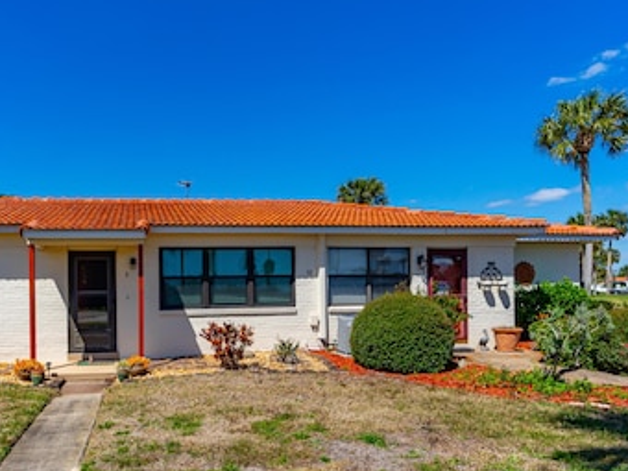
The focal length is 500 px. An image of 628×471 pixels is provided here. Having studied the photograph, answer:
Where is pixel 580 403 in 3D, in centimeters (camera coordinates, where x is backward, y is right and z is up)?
(-781, 363, -241)

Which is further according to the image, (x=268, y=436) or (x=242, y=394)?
(x=242, y=394)

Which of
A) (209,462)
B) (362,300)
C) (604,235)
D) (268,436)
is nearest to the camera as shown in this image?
(209,462)

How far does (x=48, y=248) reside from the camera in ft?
32.3

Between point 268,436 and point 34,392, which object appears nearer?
point 268,436

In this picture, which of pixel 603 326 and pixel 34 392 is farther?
pixel 603 326

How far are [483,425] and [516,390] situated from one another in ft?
7.71

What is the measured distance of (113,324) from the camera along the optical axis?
1037 centimetres

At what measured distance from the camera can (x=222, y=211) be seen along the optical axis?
1272cm

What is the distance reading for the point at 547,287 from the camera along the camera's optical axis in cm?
1482

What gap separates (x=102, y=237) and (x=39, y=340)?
2847 mm

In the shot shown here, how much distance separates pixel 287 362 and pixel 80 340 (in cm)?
458

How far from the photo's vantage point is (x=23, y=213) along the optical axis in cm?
1068

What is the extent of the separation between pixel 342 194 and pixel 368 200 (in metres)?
1.68

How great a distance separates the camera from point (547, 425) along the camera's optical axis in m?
6.56

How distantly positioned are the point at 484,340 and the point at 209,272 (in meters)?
6.92

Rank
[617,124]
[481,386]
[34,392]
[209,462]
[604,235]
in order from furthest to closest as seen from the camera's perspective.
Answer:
[617,124] → [604,235] → [481,386] → [34,392] → [209,462]

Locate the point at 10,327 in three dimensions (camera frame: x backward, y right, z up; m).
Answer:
(-9.49, -6.49, -1.96)

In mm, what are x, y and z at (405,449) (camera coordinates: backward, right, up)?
(-5392, 917, -2269)

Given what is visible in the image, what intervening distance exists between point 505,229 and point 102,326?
9.67 m

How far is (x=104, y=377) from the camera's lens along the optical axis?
28.3 ft

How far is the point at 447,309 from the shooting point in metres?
11.2

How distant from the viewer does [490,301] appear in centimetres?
1333
